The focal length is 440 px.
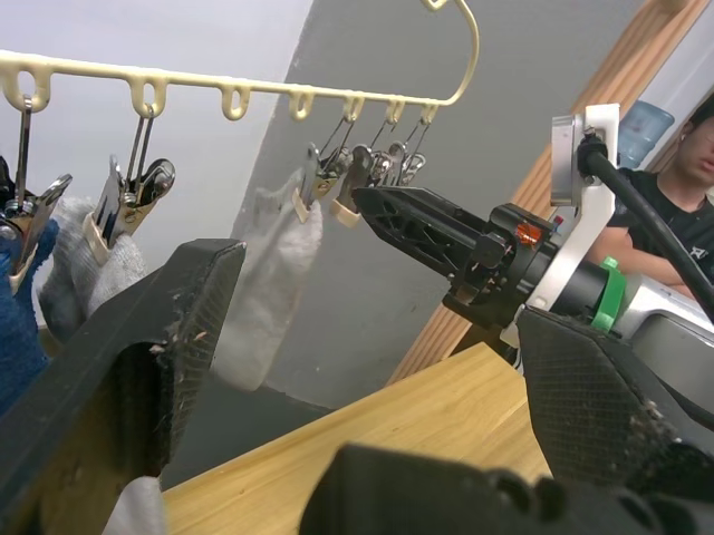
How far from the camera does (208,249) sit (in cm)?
8.4

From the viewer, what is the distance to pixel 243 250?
0.098 m

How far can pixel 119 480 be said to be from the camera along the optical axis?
65 mm

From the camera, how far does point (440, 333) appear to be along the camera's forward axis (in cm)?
74.3

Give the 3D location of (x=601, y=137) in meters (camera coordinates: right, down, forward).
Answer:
(0.099, -0.053, 0.177)

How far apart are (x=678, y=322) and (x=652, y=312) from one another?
0.010 metres

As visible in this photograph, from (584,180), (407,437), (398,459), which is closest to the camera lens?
(398,459)

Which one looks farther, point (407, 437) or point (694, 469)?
point (407, 437)

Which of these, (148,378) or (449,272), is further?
(449,272)

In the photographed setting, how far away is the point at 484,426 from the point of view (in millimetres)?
447

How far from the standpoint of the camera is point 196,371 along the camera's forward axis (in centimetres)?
7.3

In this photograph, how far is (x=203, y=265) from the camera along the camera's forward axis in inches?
3.08

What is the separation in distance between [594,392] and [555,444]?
0.016 meters

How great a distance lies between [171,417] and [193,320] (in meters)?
0.015

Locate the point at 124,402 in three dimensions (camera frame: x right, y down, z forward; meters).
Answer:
(-0.034, 0.019, 0.062)

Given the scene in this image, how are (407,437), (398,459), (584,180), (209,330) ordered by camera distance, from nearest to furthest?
(398,459)
(209,330)
(584,180)
(407,437)

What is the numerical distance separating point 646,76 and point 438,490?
74.4cm

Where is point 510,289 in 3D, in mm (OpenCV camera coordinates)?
(67, 9, 195)

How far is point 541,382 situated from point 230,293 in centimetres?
6.9

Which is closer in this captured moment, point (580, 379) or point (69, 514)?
point (69, 514)

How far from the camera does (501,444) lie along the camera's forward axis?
1.410 feet

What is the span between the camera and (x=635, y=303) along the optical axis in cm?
18.9

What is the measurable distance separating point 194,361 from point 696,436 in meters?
0.075
